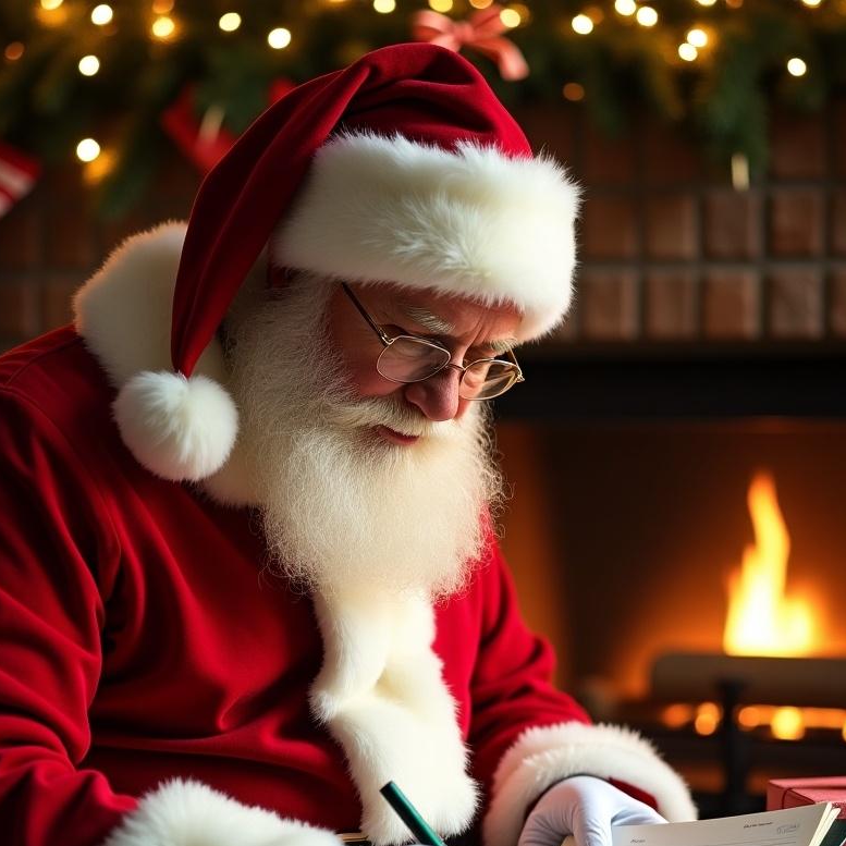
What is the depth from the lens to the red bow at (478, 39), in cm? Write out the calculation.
Opposite edges: (415, 15), (528, 67)
Physical size across the view ≈ 25.2 cm
Size in pixels = √((528 - 415)² + (67 - 15)²) = 124 px
Focal length ≈ 1320 px
Distance from the camera = focal length · physical size / size in pixels = 1320 · 25.2 / 124 = 268.3 cm
